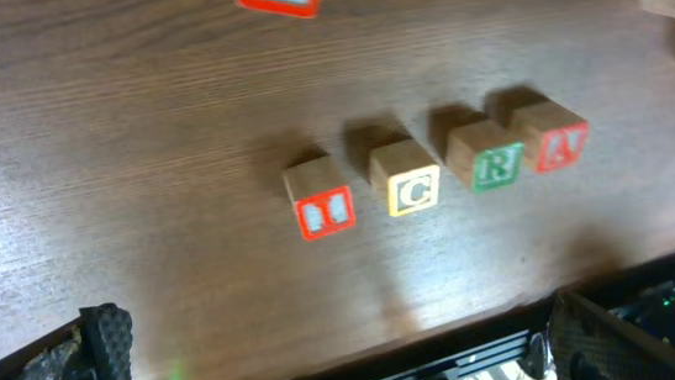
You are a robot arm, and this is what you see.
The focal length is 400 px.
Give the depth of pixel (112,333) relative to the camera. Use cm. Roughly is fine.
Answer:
It's 8 centimetres away.
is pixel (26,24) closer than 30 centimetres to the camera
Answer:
yes
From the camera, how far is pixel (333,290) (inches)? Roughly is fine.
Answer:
It's about 12 inches away.
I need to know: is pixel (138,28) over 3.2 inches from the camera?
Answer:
yes
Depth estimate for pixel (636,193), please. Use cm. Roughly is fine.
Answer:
About 35 centimetres.
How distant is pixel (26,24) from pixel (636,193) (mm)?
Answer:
Looks like 431 millimetres.
